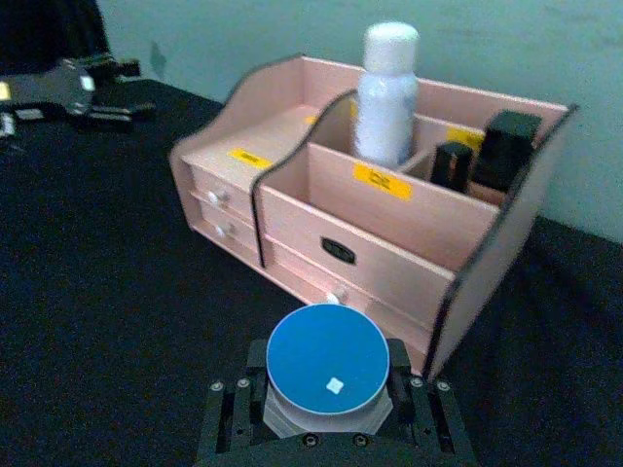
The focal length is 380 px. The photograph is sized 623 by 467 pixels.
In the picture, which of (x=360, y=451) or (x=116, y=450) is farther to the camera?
(x=116, y=450)

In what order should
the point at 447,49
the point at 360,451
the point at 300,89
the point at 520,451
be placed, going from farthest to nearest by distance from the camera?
1. the point at 300,89
2. the point at 447,49
3. the point at 520,451
4. the point at 360,451

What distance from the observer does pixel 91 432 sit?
24.2 centimetres

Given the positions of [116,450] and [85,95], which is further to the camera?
[85,95]

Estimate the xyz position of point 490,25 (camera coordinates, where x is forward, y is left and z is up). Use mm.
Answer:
(362, -172, 198)

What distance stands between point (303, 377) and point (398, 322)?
0.471ft

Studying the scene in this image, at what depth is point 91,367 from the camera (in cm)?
27.9

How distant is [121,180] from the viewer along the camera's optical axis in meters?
0.494

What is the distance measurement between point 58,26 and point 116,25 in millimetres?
118

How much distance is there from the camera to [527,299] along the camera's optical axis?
12.24 inches

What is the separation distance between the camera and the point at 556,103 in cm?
35.6

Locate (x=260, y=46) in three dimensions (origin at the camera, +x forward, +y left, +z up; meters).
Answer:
(0.580, 0.074, 0.286)

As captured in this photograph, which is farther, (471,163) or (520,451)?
(471,163)

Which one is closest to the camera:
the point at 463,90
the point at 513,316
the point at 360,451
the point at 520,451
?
the point at 360,451

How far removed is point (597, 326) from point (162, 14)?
0.810 m

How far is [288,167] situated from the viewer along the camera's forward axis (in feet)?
1.025

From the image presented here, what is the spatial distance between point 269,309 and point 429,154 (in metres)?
0.183

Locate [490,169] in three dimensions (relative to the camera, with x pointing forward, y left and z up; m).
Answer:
(0.246, -0.117, 0.041)

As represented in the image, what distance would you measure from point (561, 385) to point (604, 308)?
0.091 m

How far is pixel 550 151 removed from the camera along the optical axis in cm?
25.6

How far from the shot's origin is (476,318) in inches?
11.80

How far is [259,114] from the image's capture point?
1.345 feet

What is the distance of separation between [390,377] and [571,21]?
34.9cm
